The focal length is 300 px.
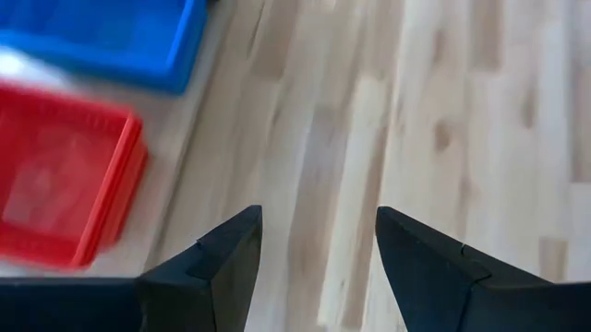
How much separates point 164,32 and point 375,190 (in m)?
0.28

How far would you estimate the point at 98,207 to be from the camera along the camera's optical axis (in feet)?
0.63

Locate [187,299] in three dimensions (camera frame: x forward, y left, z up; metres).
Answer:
(0.047, 0.018, -0.021)

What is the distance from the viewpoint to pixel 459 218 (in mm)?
324

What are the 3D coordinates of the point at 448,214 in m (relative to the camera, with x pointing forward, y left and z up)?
(0.324, -0.164, -0.049)

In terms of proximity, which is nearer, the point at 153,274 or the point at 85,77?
the point at 153,274

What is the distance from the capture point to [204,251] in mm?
70

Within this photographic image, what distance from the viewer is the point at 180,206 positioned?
307mm

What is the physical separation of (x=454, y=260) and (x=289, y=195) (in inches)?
10.04

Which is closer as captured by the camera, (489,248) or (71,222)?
(71,222)

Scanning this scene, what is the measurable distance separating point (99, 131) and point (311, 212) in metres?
0.21

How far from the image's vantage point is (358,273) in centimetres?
30.5

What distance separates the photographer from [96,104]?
21.9cm

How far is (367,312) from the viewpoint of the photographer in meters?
0.30

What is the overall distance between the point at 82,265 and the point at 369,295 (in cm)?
24.7

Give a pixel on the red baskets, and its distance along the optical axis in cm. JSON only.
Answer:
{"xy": [64, 184], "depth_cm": 26.4}

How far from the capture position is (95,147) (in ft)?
0.88
